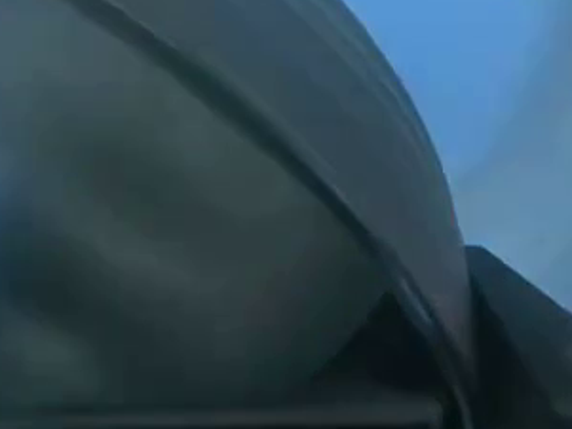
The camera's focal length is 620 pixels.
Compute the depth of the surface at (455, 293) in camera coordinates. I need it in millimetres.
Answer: About 78 millimetres.
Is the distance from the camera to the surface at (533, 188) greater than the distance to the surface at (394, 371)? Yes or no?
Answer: yes
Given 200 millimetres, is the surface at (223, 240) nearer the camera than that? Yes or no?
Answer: yes
